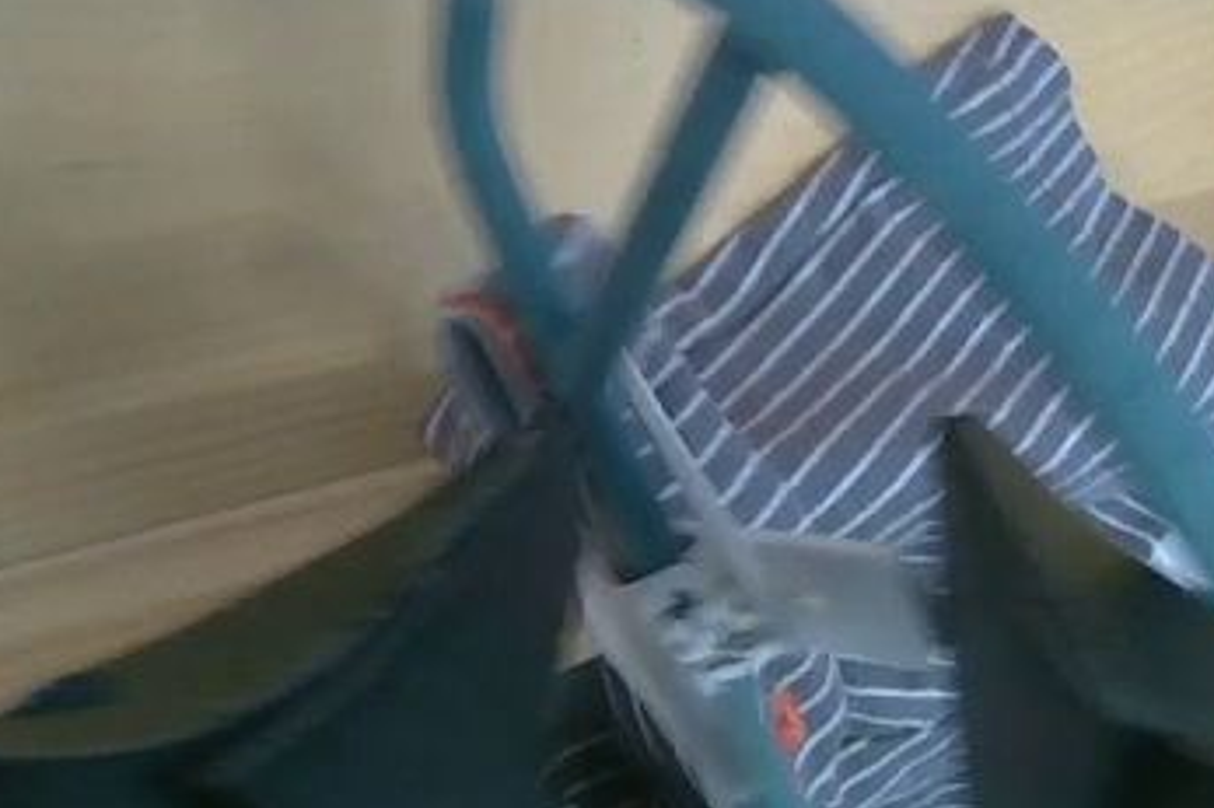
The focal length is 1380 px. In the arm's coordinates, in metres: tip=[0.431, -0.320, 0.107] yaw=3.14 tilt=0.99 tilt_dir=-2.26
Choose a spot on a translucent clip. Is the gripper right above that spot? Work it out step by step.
Translucent clip: at (746, 606)
Where the gripper would land: (400, 317)
Offset right in the image ~ -0.004 m
Offset up in the image ~ -0.018 m
Image right, in the arm's axes = (cos(yaw), sin(yaw)) = (cos(3.14), sin(3.14)) = (-1.000, 0.002)
Image up, in the arm's axes = (-sin(yaw), cos(yaw)) = (-0.002, -1.000)
Move = offset right * image right + offset up * image up = -0.004 * (-1.000, 0.002) + (-0.018) * (-0.002, -1.000) = (0.004, 0.018) m
New position = tip + move = (0.431, -0.320) + (0.004, 0.018) = (0.435, -0.302) m
Distance to move = sqrt(0.004**2 + 0.018**2) = 0.018 m
Lined up (within 0.02 m)? 0.018 < 0.02, so yes
